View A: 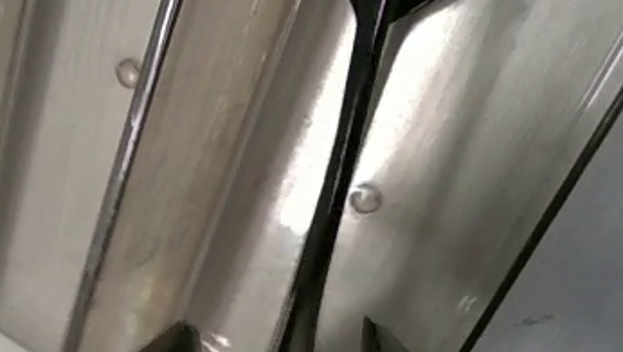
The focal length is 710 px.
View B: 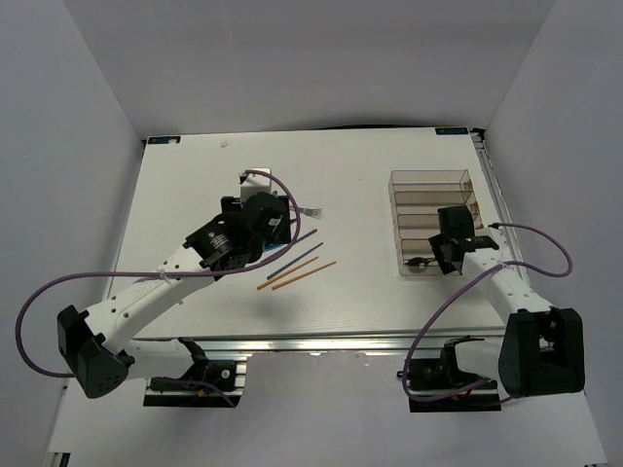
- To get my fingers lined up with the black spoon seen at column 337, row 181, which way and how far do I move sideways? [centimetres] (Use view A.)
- right: 1.3 cm
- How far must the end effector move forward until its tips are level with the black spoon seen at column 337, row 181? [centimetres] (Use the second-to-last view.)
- 5.3 cm
